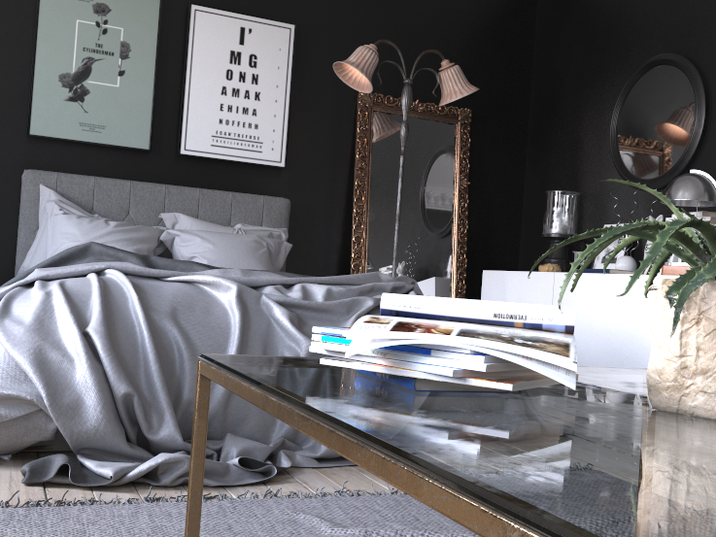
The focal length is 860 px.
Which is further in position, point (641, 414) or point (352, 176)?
point (352, 176)

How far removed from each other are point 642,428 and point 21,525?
1.86 metres

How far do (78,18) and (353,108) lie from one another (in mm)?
2030

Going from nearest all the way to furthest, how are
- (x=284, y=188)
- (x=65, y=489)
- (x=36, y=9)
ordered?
(x=65, y=489)
(x=36, y=9)
(x=284, y=188)

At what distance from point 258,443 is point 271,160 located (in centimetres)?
344

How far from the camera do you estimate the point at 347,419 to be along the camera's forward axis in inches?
38.3

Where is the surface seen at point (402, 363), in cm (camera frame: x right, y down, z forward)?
(6, 14, 123)

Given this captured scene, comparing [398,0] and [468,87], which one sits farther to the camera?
[398,0]

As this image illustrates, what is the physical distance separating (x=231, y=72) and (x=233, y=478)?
3877 mm

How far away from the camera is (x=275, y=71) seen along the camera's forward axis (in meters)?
6.33

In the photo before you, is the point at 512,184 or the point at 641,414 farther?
the point at 512,184

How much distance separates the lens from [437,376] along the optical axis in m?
1.20

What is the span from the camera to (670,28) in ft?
18.7

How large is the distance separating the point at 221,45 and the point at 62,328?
348cm

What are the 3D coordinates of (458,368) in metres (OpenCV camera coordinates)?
(0.14, 0.14, 1.18)

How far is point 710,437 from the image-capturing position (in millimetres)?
1011

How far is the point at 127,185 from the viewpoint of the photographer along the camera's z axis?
585 cm

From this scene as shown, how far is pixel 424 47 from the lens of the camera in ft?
22.5

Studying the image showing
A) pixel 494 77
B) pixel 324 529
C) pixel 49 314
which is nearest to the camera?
pixel 324 529

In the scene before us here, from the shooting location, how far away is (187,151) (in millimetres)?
6105

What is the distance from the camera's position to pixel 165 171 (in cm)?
610

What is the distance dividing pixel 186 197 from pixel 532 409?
5.08 metres

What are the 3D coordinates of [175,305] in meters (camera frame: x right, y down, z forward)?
(-0.73, 0.15, 3.47)
